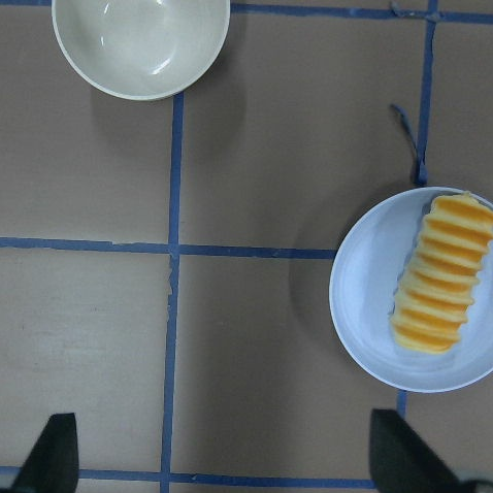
In the wrist camera image, the vertical offset of the plate seen at x=373, y=253 from the gripper's pointing line is two centimetres up.
To line up with the plate seen at x=373, y=253, the gripper must shift right.
Looking through the camera, the plate seen at x=373, y=253 is about forty-eight centimetres away.
